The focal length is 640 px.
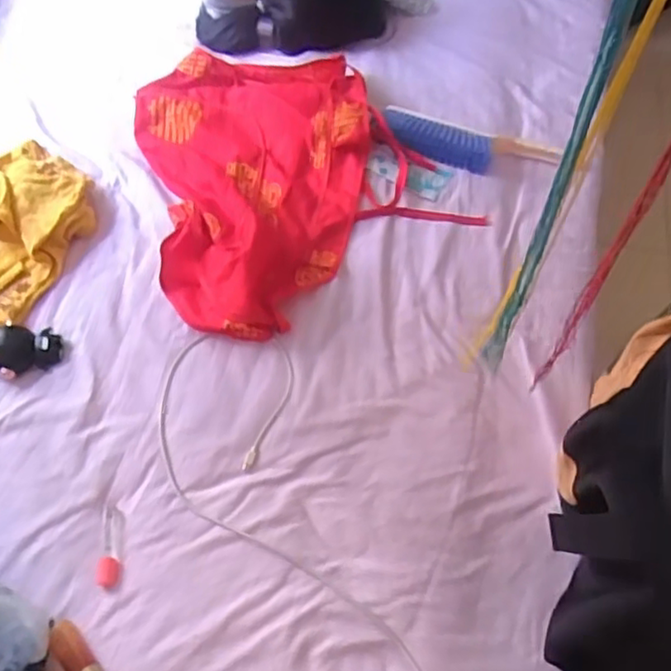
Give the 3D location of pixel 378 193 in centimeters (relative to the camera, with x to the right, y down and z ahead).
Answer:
(6.4, -21.2, 96.5)

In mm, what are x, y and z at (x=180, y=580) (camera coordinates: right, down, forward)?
(-166, 262, 684)

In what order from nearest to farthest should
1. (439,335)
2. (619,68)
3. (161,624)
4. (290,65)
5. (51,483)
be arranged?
(619,68), (161,624), (51,483), (439,335), (290,65)

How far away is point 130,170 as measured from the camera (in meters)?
0.99

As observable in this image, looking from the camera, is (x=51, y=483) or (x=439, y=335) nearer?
(x=51, y=483)

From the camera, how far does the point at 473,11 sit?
1.19 meters

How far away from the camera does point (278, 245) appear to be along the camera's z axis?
84.5cm

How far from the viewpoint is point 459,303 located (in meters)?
0.89

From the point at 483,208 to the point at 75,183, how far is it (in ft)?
2.00

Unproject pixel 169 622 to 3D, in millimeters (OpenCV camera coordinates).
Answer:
(-172, 298, 664)

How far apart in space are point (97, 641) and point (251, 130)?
73.0 cm

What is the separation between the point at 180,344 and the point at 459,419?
36.9 cm

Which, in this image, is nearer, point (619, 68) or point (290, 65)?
point (619, 68)

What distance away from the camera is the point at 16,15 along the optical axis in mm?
1192

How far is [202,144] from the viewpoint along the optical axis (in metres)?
1.00

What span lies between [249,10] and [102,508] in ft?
2.81

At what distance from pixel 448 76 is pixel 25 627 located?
1.01 metres

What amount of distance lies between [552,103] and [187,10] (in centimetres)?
68.7

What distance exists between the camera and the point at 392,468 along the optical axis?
30.26 inches

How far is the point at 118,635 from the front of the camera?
657 mm

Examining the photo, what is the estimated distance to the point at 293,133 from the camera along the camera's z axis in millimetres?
990

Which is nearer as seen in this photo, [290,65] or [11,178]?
[11,178]

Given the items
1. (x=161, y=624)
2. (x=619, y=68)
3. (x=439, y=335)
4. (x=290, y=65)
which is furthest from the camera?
(x=290, y=65)
